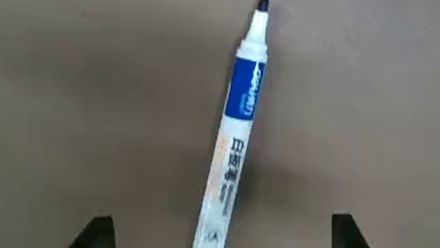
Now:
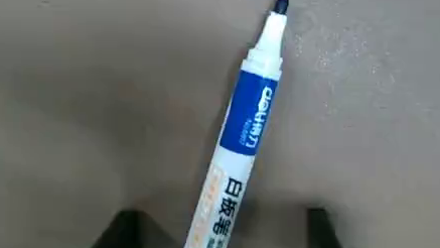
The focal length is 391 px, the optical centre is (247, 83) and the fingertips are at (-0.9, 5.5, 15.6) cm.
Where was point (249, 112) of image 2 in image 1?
[244, 88]
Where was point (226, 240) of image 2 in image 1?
[235, 185]
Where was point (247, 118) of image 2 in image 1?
[243, 93]
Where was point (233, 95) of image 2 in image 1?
[231, 76]
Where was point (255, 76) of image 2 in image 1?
[247, 60]
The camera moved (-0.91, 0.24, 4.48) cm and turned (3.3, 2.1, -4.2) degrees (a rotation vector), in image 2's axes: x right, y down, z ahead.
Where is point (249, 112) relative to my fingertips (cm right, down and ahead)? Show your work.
In image 1: (244, 88)
Lens distortion: small
Without the rotation = (244, 88) rotated by (-3.3, -2.1, 4.2) degrees = (228, 110)
Shift in x = 228 - 249 = -21 px
Pixels from centre = 228 - 247 = -19 px
Depth = (focal length * move right - pixels from centre * move ahead) / shift = (391 * (-0.91) - (-19) * 4.48) / (-21) = (-355.81 - (-85.12)) / (-21) = -270.69 / (-21) = 12.9 cm
Right of the camera = (x - centre x) * depth / focal length = (249 - 247) * 12.9 / 391 = 0.1 cm
Down from the camera = (y - centre y) * depth / focal length = (112 - 83) * 12.9 / 391 = 1.0 cm
From the fingertips = (right, down, depth) - fingertips = (0.1, 1.0, 12.9) - (-0.9, 5.5, 15.6) = (1.0, -4.5, -2.7) cm
Would closing now pinch that exact spot? no
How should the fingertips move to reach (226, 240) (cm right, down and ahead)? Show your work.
In image 1: (235, 185)
Lens distortion: small
Without the rotation = (235, 185) rotated by (-3.3, -2.1, 4.2) degrees = (212, 208)
Shift in y = 208 - 240 = -32 px
Pixels from centre = 208 - 83 = 125 px
Depth = (focal length * move down - pixels from centre * move ahead) / shift = (391 * 0.24 - 125 * 4.48) / (-32) = (93.84 - 560) / (-32) = -466.16 / (-32) = 14.6 cm
Right of the camera = (x - centre x) * depth / focal length = (226 - 247) * 14.6 / 391 = -0.8 cm
Down from the camera = (y - centre y) * depth / focal length = (240 - 83) * 14.6 / 391 = 5.9 cm
From the fingertips = (right, down, depth) - fingertips = (-0.8, 5.9, 14.6) - (-0.9, 5.5, 15.6) = (0.1, 0.4, -1.0) cm
Would closing now pinch that exact spot? yes
